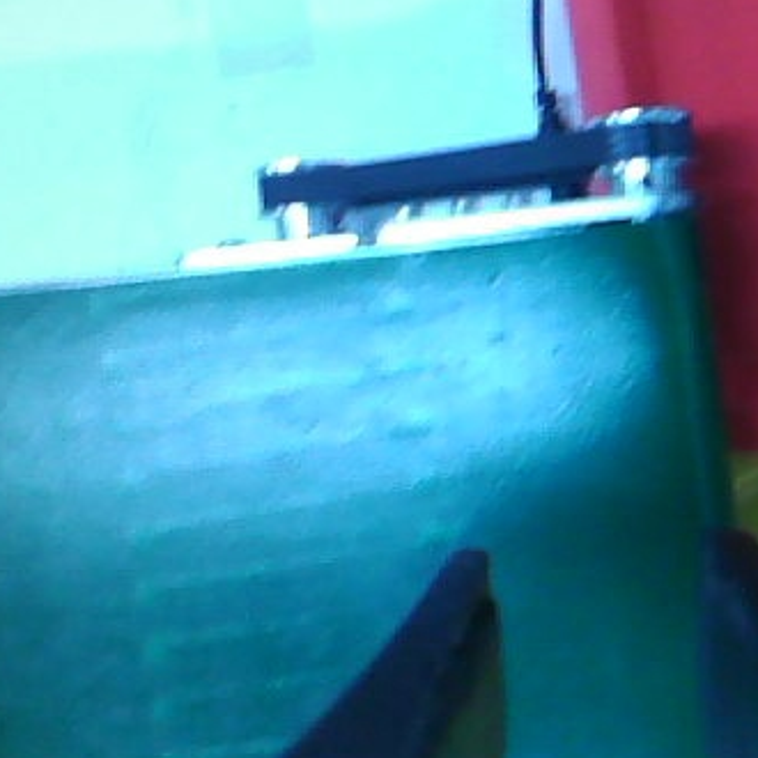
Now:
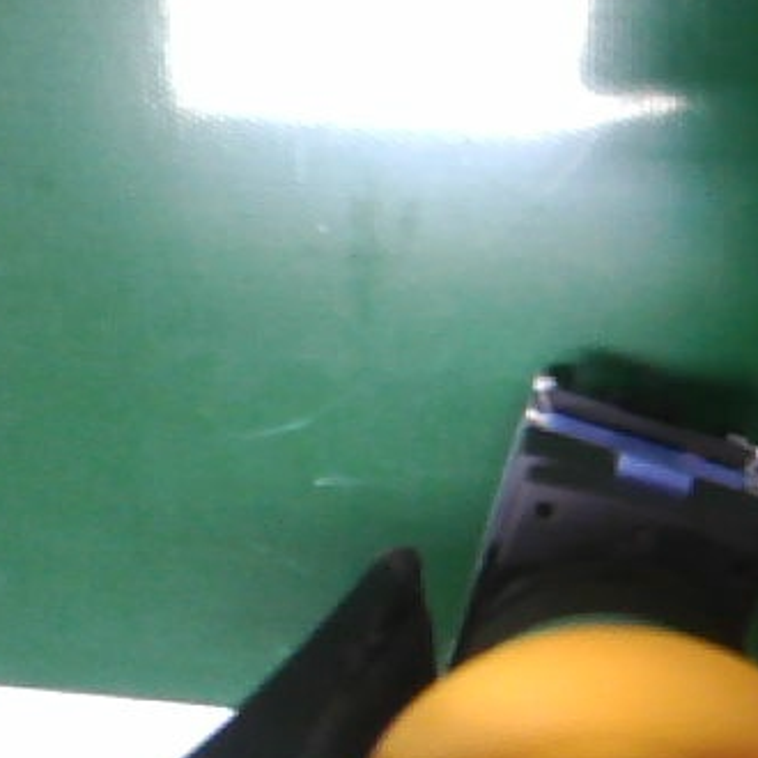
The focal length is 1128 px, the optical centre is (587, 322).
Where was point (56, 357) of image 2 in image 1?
out of view
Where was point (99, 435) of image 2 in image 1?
out of view
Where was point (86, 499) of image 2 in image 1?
out of view
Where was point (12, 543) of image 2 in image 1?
out of view
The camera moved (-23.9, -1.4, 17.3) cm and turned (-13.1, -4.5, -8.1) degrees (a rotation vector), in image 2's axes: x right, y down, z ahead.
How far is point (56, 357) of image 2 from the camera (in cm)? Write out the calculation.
Match in image 1: out of view, so can't triangulate
Depth by eye ≈ 15.8 cm
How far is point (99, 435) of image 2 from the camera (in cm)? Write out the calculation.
Match in image 1: out of view, so can't triangulate
Depth by eye ≈ 15.9 cm
